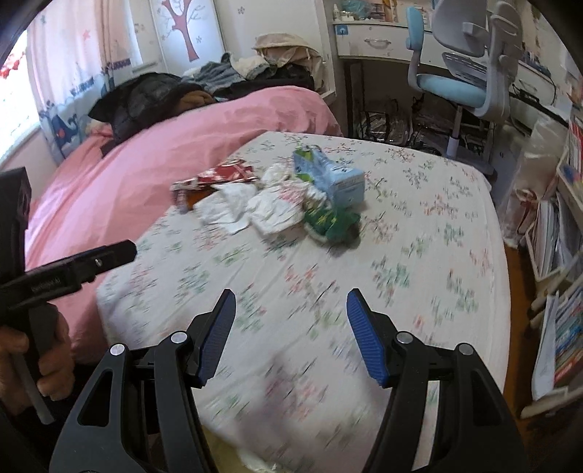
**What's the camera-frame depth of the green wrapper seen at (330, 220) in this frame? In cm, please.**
23.7

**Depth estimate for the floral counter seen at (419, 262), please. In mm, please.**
210

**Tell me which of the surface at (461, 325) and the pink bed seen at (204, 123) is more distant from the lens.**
pink bed seen at (204, 123)

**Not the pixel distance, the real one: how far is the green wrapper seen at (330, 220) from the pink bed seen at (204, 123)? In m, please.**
0.446

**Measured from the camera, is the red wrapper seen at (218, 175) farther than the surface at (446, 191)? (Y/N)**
Y

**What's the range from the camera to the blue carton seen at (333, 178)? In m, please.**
0.241

